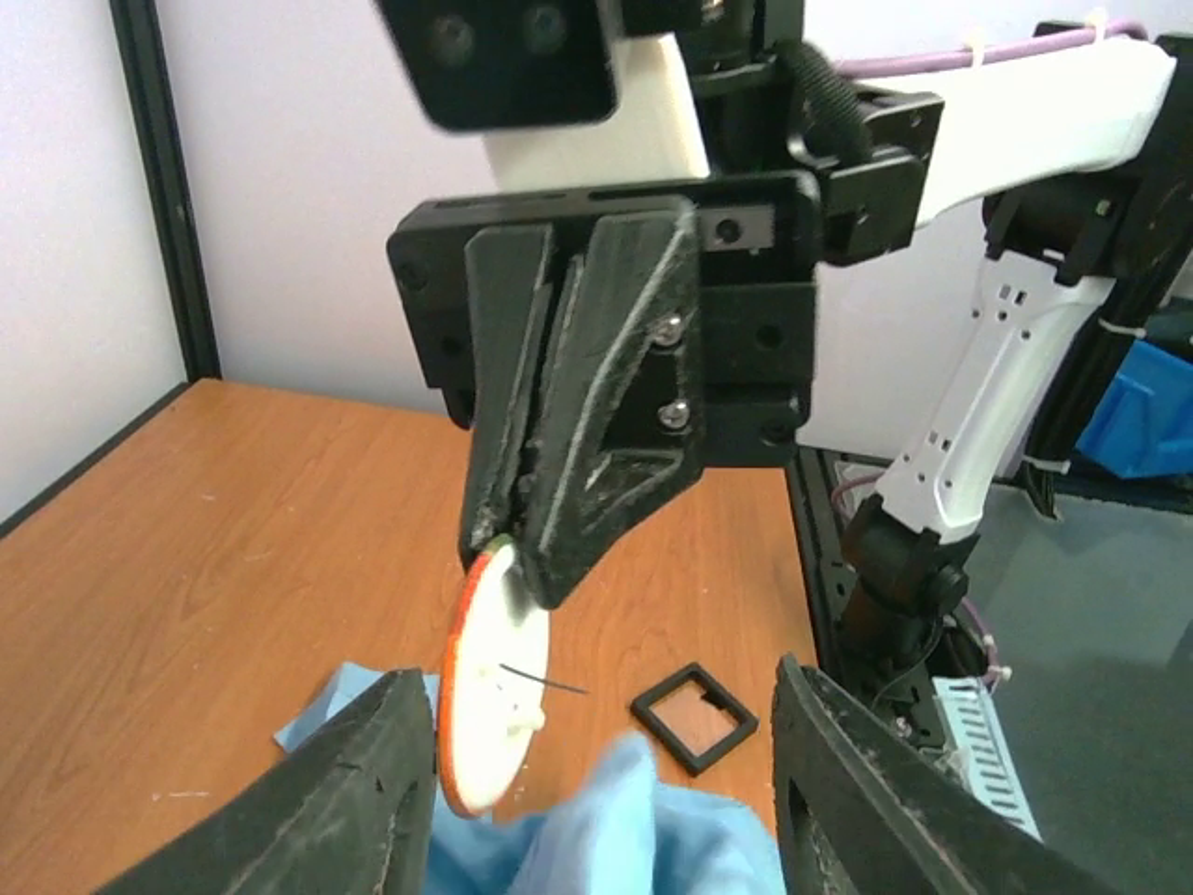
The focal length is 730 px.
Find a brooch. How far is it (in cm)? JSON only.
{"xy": [489, 681], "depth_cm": 10.7}
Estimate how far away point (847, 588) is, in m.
0.67
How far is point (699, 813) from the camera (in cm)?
43.9
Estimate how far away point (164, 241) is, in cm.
81.0
